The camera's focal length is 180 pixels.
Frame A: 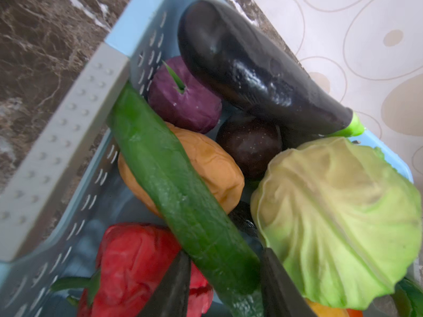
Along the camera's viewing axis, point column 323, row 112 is 0.108 metres out.
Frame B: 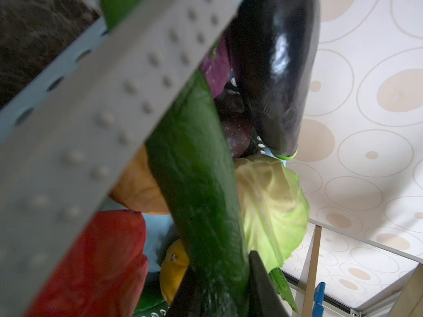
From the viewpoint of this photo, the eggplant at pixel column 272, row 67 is 0.076 metres away.
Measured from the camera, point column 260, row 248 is 0.121 metres away.
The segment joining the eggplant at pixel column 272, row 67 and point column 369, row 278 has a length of 0.754 metres.
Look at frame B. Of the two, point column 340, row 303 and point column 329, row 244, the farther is point column 340, row 303.
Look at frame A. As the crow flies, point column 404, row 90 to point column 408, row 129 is 0.066 metres.
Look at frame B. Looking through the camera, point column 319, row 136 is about 0.331 metres away.
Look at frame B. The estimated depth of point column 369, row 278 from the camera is 0.520 metres.
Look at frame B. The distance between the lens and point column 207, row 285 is 0.068 metres.
